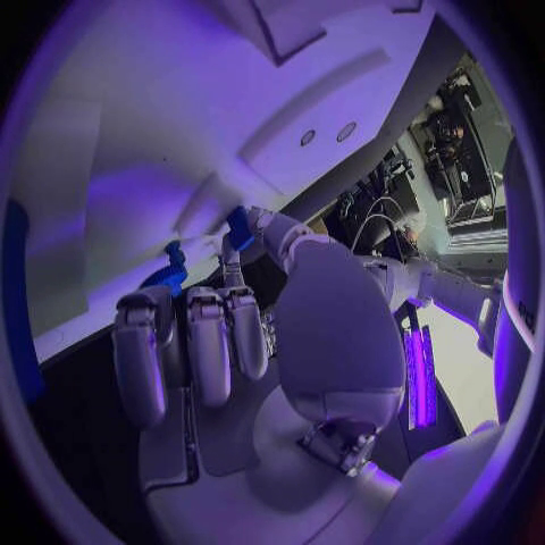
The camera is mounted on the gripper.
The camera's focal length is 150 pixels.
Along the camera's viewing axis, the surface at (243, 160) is 3.3 inches out.
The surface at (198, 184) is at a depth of 3.1 inches.
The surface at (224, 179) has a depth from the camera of 3.5 inches.
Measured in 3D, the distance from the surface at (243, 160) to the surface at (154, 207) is 2.2 inches.
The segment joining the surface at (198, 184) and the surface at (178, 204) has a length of 0.7 inches.
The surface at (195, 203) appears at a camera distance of 3.5 inches.
